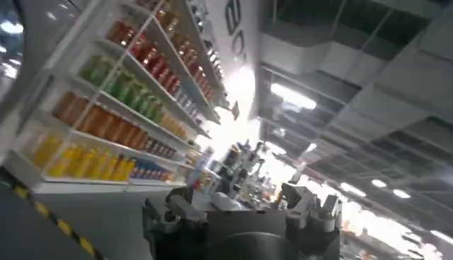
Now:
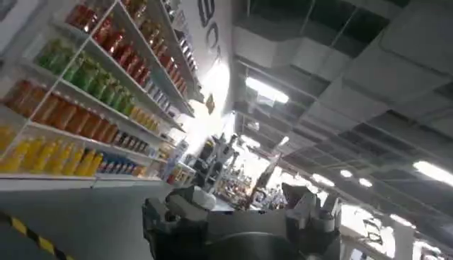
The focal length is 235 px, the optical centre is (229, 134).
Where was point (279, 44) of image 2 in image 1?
[307, 50]
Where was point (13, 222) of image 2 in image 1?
[58, 223]
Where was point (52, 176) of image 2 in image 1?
[90, 181]
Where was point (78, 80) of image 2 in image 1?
[116, 91]
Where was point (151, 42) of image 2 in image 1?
[181, 52]
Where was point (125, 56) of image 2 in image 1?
[157, 67]
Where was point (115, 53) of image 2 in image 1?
[148, 65]
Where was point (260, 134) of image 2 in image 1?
[285, 141]
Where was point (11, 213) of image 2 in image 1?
[57, 214]
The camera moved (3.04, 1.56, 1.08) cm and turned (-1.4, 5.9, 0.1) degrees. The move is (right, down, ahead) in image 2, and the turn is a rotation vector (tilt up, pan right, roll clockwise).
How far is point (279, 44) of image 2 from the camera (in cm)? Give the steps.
Match in image 1: (307, 50)
Lens distortion: small
Without the rotation = (307, 50) rotated by (1.4, -5.9, -0.1) degrees = (281, 46)
Shift in x = 281 − 279 = 2 px, too small to triangulate
Depth by eye ≈ 404.0 cm
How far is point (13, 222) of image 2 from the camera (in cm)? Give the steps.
Match in image 1: (58, 223)
Lens distortion: small
Without the rotation = (58, 223) rotated by (1.4, -5.9, -0.1) degrees = (20, 224)
Shift in x = 20 − 13 = 7 px, too small to triangulate
Depth by eye ≈ 119.4 cm
